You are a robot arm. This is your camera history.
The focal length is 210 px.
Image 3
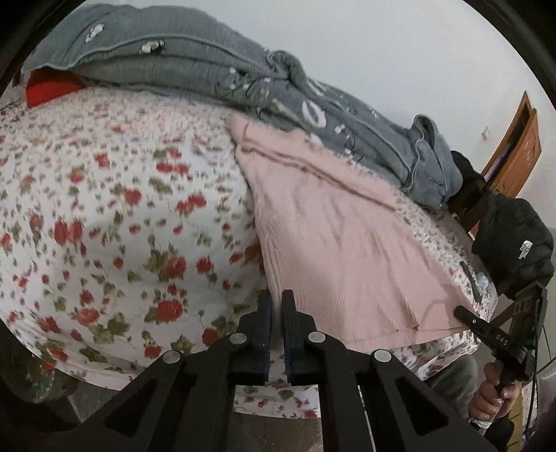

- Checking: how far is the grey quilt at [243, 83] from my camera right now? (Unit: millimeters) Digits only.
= 460
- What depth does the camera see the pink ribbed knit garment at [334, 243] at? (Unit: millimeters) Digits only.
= 234
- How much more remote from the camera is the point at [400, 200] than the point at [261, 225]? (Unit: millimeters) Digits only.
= 402
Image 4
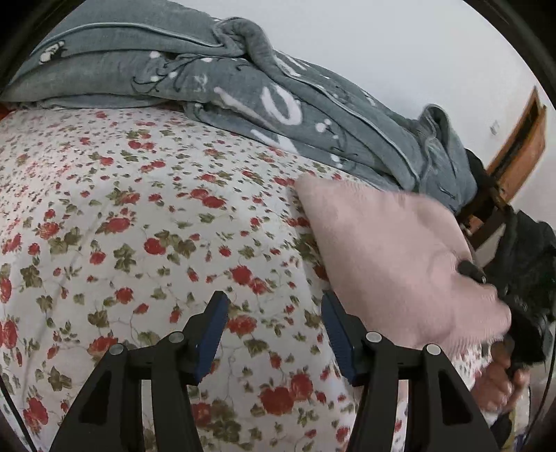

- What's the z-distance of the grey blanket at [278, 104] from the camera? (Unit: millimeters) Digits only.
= 334
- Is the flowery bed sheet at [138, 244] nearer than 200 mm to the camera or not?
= Yes.
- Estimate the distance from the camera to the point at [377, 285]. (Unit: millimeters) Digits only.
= 165
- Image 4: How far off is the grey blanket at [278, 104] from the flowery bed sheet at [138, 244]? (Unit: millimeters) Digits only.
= 334
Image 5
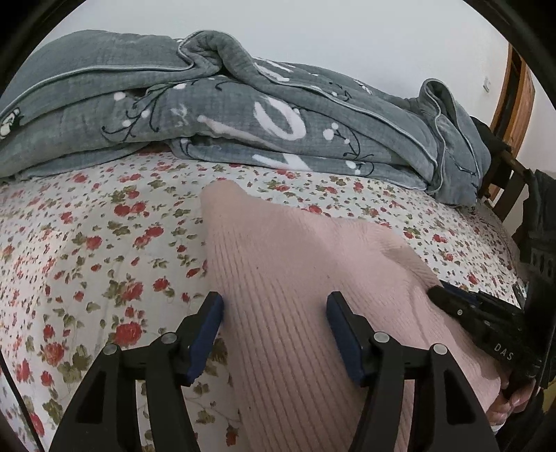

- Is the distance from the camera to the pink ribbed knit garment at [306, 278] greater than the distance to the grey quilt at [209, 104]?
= No.
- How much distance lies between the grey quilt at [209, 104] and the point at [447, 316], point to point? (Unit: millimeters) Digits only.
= 378
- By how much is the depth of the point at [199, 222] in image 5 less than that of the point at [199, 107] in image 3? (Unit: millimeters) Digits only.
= 230
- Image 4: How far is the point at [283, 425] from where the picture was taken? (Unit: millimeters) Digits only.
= 103
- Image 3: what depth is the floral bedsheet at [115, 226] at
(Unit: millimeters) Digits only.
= 151
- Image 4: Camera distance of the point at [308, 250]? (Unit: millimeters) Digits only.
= 241
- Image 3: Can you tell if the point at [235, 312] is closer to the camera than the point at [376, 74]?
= Yes.
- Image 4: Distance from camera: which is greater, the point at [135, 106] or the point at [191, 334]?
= point at [135, 106]
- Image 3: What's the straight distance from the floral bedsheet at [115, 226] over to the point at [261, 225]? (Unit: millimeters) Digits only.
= 140
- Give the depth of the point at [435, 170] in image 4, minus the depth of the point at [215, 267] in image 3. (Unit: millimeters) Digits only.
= 295
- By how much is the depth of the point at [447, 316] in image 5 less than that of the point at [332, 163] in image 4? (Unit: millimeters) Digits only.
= 302
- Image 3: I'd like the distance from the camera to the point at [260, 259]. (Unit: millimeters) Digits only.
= 195
